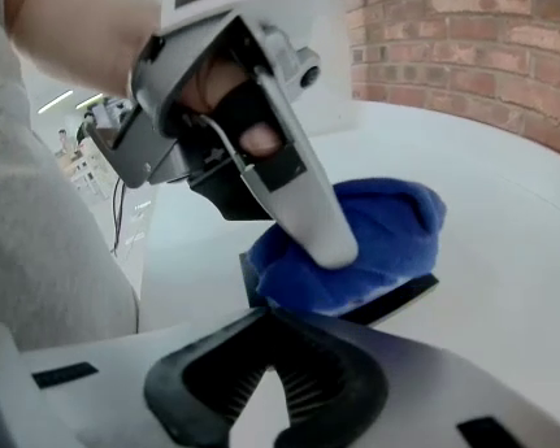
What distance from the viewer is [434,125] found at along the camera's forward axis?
33.4cm

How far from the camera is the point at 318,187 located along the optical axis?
0.330 ft

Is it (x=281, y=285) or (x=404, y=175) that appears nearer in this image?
(x=281, y=285)

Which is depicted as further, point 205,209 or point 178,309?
point 205,209

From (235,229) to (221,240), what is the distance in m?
0.03

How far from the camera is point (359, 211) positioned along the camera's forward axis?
120 mm

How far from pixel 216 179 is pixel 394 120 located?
1.649 ft

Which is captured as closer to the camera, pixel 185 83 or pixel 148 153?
pixel 185 83

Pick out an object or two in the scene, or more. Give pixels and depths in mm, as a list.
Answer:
- cloth [380, 240]: 119 mm

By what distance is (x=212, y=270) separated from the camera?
21.1 cm

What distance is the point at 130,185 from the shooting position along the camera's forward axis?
0.11 meters

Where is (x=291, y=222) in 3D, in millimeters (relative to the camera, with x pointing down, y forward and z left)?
(-1, 110, -7)

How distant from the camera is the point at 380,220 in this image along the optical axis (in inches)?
4.62

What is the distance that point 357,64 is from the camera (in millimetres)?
496

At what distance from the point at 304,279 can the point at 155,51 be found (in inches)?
6.05

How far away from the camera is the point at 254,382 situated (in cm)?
7.5

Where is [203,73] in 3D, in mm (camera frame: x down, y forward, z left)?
(-81, 84, 42)
